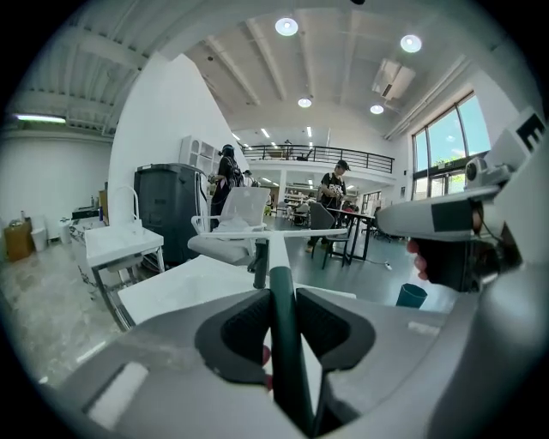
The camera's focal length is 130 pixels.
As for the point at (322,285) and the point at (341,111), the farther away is the point at (341,111).
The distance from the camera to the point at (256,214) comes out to 1.1 m.
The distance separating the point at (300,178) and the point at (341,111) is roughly 3.6 m.
